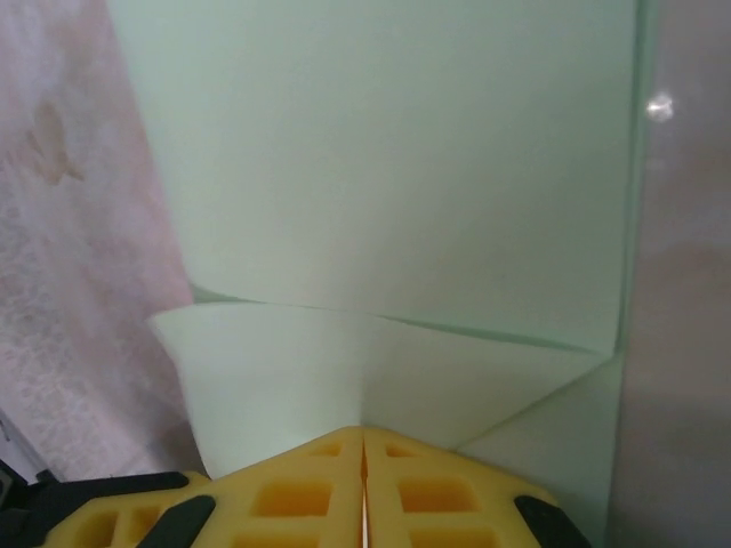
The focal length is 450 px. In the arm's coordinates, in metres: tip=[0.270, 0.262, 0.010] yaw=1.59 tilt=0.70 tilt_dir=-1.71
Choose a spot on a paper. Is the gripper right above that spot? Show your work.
Paper: pixel (388, 171)
Spot straight below the gripper: (368, 448)
Gap right in the picture ≈ 0.009 m
Gap up in the picture ≈ 0.057 m
Picture right, in the arm's axes = (cos(yaw), sin(yaw)) = (cos(1.59), sin(1.59)) = (-0.019, 1.000)
Picture up, in the arm's axes = (-sin(yaw), cos(yaw)) = (-1.000, -0.019)
Move = gap right × picture right + gap up × picture up = 0.009 × (-0.019, 1.000) + 0.057 × (-1.000, -0.019) = (-0.057, 0.008) m
New position = tip + move = (0.270, 0.262) + (-0.057, 0.008) = (0.213, 0.270) m
Distance to move = √((-0.057)² + 0.008²) = 0.058 m
Lined up (within 0.02 m)? 0.058 ≥ 0.02, so no
